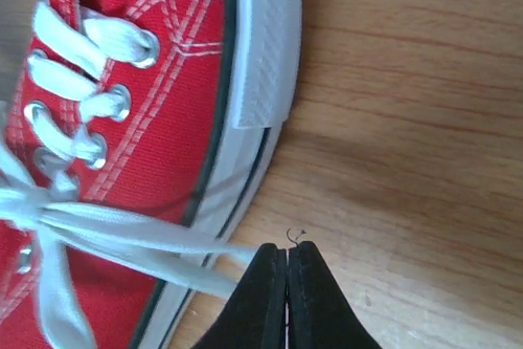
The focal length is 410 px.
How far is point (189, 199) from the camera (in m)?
0.114
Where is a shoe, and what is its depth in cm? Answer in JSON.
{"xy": [128, 153], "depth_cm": 10.6}
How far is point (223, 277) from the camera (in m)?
0.136
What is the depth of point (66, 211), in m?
0.110
